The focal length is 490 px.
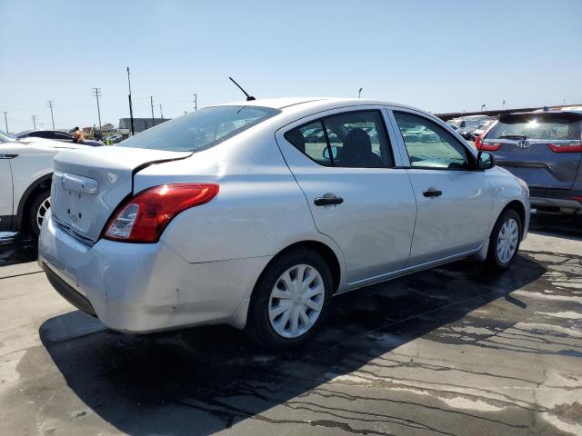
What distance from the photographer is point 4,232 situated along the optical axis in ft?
22.2

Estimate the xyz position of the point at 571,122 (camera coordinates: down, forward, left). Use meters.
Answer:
(-1.26, 6.41, -3.69)

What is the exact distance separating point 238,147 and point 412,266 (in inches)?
71.8

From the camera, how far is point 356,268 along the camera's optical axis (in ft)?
11.0

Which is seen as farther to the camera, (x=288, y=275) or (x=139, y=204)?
(x=288, y=275)

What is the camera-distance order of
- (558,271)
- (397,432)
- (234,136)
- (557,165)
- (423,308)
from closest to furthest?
(397,432) → (234,136) → (423,308) → (558,271) → (557,165)

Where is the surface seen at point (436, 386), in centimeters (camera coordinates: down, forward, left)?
(95, 275, -82)

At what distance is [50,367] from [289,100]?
2.31 metres

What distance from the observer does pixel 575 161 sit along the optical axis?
6230 millimetres

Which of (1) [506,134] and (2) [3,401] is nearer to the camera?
(2) [3,401]

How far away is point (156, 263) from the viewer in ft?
7.93

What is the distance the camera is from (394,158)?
3.61 m

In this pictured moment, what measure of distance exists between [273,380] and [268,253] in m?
0.72

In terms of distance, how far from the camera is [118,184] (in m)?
2.54

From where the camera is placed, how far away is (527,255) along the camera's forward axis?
566cm

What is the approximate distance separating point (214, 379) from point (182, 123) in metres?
1.79

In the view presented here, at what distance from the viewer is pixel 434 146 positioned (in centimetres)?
410

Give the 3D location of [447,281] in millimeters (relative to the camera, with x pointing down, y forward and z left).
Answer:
(602, 4637, -1494)

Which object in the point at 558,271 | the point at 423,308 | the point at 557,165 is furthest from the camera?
the point at 557,165

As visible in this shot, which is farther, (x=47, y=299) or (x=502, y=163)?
(x=502, y=163)

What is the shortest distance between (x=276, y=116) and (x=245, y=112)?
32cm

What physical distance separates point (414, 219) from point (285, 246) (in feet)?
3.99

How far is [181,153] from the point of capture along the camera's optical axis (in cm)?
279
